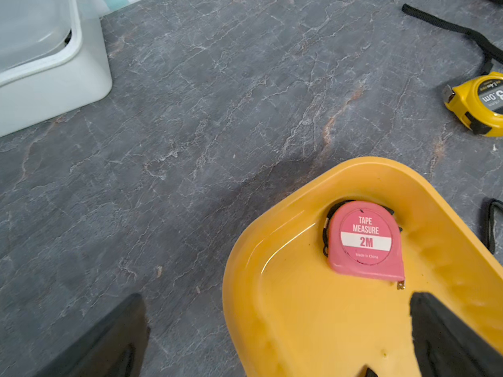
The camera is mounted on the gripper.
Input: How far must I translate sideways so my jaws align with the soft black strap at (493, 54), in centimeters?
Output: right by 24.6 centimeters
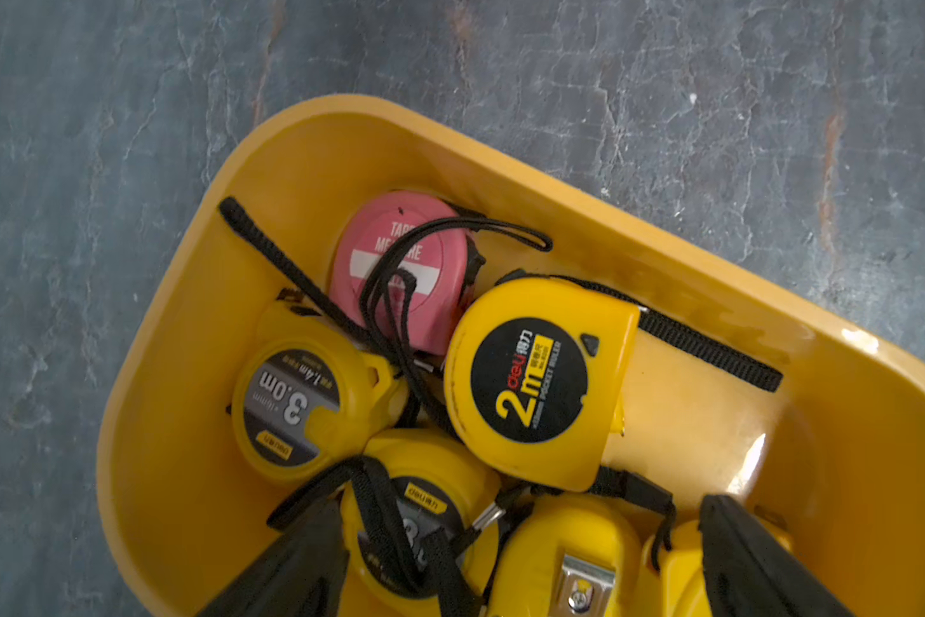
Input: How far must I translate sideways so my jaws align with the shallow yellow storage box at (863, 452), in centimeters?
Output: right by 10.8 centimeters
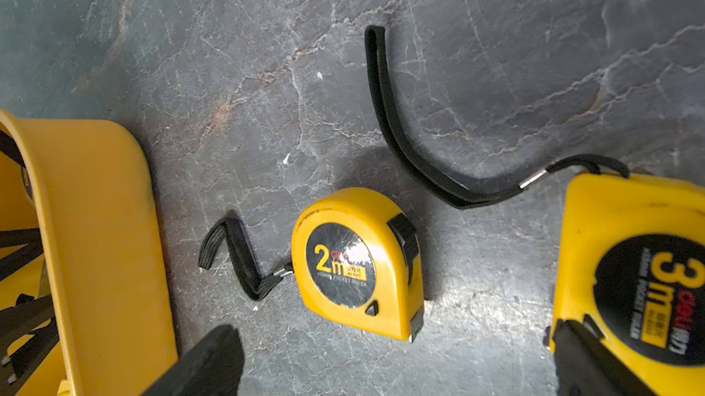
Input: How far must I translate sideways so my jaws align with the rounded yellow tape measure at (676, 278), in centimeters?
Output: right by 7.7 centimeters
